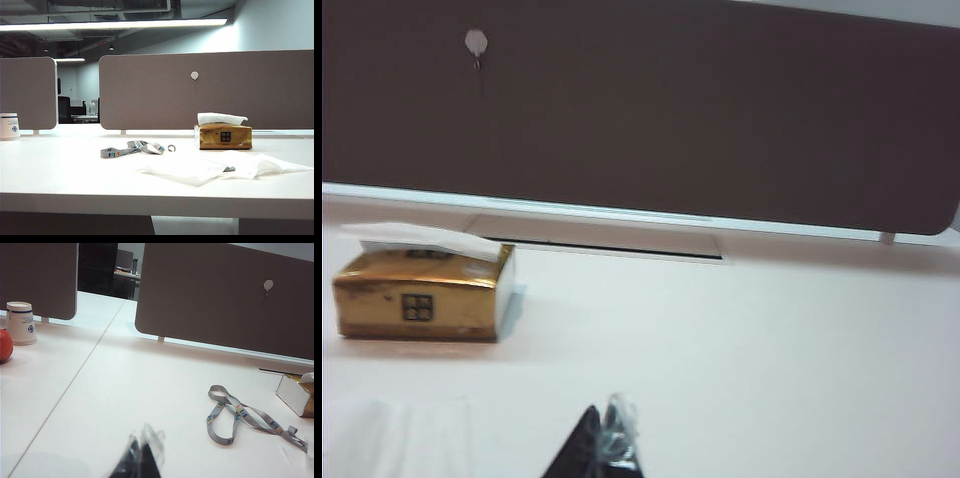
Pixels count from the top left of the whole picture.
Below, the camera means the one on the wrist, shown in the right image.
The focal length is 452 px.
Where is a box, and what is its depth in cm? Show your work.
Location: (422, 299)
Endpoints: (423, 250), (423, 337)
Apparent size = 337 - 250 = 87 px
Physical size ~ 7.9 cm
Depth = focal length * physical size / apparent size = 452 * 7.9 / 87 = 41.0 cm
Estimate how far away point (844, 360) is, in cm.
45.5
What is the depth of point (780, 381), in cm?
41.3
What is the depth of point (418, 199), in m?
0.761
